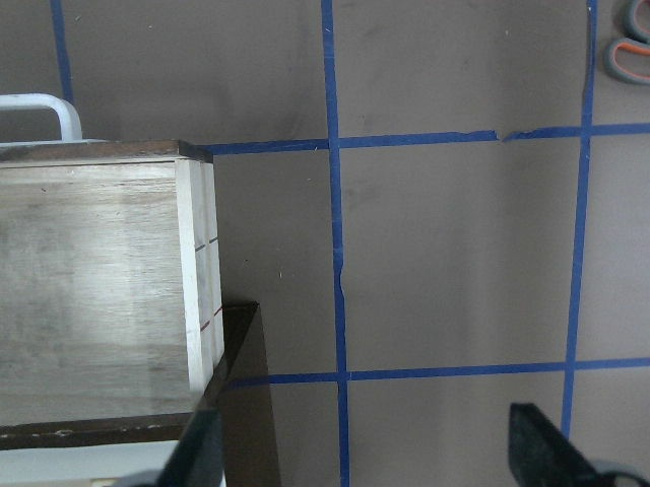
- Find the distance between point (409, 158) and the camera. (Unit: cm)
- The camera is 45cm from point (409, 158).
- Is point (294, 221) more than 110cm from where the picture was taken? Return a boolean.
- False
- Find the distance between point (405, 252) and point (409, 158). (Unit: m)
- It's about 0.09m.
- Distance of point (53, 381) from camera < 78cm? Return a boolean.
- True
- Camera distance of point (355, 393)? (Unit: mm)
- 499mm, roughly.
